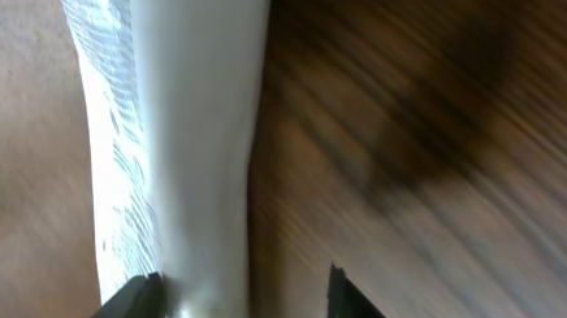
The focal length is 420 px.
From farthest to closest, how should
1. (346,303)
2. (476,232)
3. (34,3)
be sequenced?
1. (34,3)
2. (476,232)
3. (346,303)

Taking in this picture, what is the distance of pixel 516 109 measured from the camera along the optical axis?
0.090 m

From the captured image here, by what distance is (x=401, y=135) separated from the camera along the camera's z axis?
0.101 m

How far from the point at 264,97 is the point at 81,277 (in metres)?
0.126

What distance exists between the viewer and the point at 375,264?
4.56 inches

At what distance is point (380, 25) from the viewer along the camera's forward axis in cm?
9.4

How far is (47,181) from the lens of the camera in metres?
0.162

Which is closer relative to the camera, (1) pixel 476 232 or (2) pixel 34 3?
(1) pixel 476 232

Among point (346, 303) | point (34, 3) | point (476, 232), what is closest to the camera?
point (346, 303)

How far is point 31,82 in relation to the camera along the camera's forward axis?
0.477 feet

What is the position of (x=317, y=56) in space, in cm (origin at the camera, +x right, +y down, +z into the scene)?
(0.8, -2.5, 10.1)

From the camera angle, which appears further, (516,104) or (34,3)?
(34,3)

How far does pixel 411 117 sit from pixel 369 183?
0.065 ft

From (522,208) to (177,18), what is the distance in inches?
3.28

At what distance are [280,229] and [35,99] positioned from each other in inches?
4.10

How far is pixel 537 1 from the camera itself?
0.082 metres

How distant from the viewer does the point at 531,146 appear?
9.2cm

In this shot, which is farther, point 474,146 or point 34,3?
point 34,3

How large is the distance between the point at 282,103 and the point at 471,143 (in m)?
0.044

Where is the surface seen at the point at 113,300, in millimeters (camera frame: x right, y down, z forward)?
(-32, 27, 77)

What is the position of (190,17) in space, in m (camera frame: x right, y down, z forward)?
(-0.019, -0.029, 0.085)

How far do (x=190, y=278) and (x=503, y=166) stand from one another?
7.7 centimetres

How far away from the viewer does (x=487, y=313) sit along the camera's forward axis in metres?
0.109
